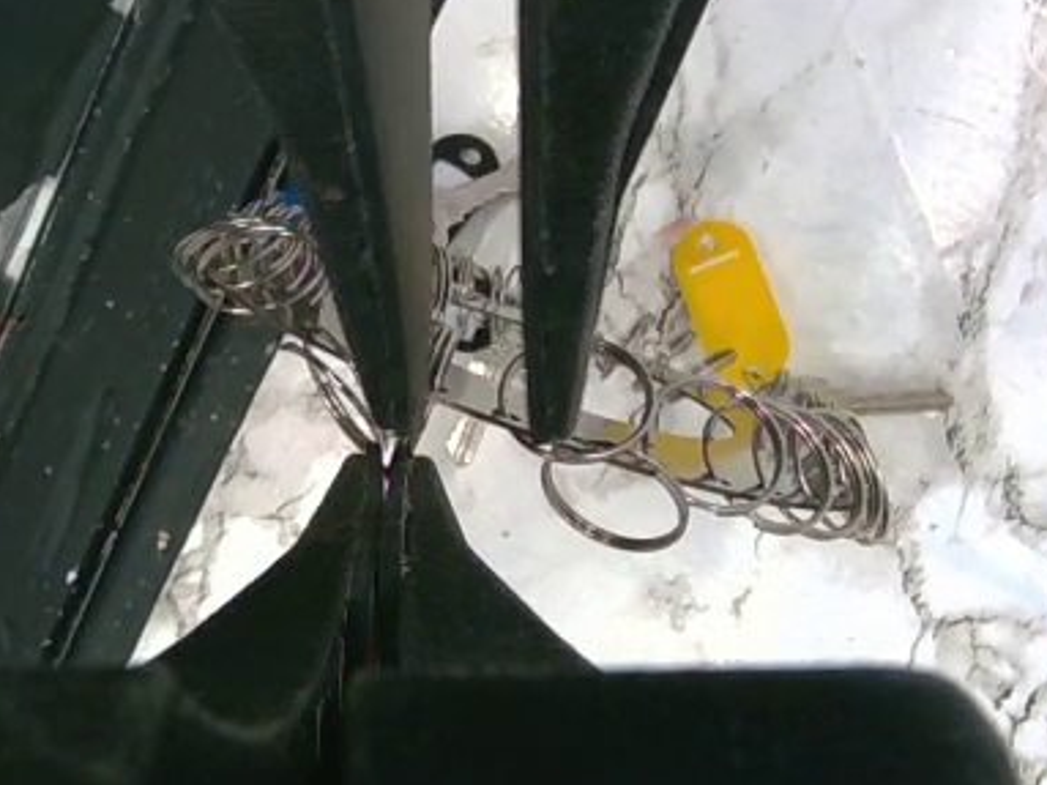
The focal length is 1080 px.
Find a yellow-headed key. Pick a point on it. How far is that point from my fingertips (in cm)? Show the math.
Where the fingertips would meet: at (392, 479), depth ≈ 14.9 cm
Yellow-headed key: at (717, 269), depth ≈ 29.5 cm
Ahead = object depth - fingertip depth = 29.5 - 14.9 = 14.6 cm
Right of the fingertips ≈ 8.3 cm
Down from the fingertips ≈ -3.8 cm
Total distance = √(ahead² + right² + down²) = √(14.6² + 8.3² + (-3.8)²) = 17.2 cm
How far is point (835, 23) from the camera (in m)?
0.288
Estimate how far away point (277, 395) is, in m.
0.337
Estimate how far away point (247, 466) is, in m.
0.341
